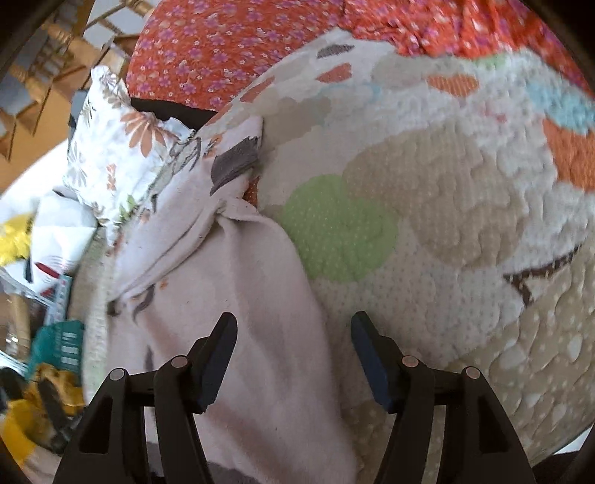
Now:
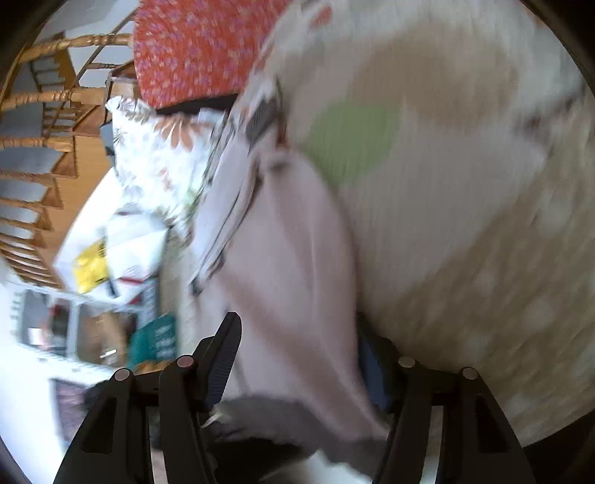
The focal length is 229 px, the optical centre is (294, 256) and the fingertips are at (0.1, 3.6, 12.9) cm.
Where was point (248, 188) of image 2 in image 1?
[202, 232]
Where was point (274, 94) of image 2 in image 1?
[258, 137]
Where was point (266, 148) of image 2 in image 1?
[234, 195]
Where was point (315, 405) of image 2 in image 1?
[256, 476]
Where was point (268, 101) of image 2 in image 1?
[251, 143]
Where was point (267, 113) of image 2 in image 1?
[246, 156]
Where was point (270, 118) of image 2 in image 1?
[247, 163]
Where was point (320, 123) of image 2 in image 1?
[302, 196]
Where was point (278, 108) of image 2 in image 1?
[257, 155]
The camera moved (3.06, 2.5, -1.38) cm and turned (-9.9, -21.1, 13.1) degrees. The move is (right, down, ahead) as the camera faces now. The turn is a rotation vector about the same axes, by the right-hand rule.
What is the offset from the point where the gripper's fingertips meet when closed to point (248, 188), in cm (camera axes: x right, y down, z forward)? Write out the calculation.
Match in image 1: (202, 232)
Lens distortion: too large to triangulate
Estimated depth ≈ 23.5 cm
Right of the camera ≈ -4.9 cm
Down from the camera ≈ -7.2 cm
From the fingertips = (right, down, depth) − fingertips = (-4.9, -7.2, 23.5) − (0.1, 3.6, 12.9) = (-5.0, -10.8, 10.6) cm
Between the fingers? no
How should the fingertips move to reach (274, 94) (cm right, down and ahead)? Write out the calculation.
Match in image 1: (258, 137)
Lens distortion: too large to triangulate
Estimated depth ≈ 23.8 cm
Right of the camera ≈ -2.5 cm
Down from the camera ≈ -20.5 cm
From the fingertips = (right, down, depth) − fingertips = (-2.5, -20.5, 23.8) − (0.1, 3.6, 12.9) = (-2.6, -24.1, 10.9) cm
Between the fingers? no
